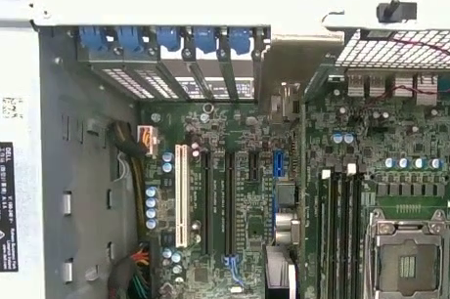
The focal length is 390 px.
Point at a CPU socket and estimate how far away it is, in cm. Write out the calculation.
Pixel: (406, 251)
Edge pixels: (364, 266), (449, 267)
Span in pixels = sqrt((449 - 364)^2 + (267 - 266)^2) = 85 px
Physical span: about 7.7 cm
Distance from the camera = focal length * physical span / span in pixels = 390 * 7.7 / 85 = 35.3 cm
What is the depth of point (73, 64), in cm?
21.8
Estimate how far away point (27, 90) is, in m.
0.19
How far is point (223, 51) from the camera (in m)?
0.22
